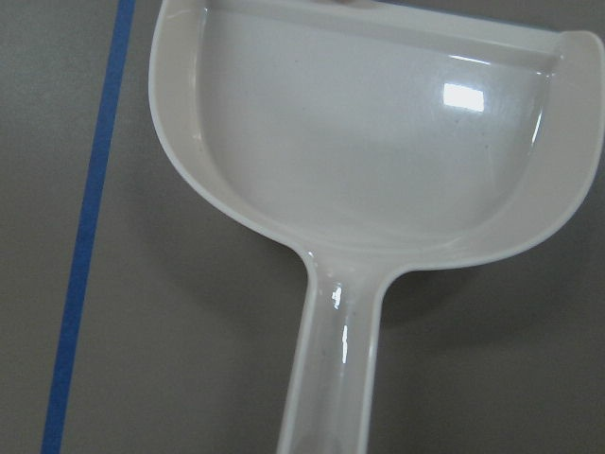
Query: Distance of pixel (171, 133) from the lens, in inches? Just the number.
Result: 8.6
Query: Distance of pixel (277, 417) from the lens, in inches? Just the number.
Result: 9.0
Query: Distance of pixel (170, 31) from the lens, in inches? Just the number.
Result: 9.4
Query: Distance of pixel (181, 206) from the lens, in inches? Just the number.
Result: 9.6
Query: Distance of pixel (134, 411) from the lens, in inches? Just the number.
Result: 9.0
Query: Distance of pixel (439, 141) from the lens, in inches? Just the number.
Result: 9.7
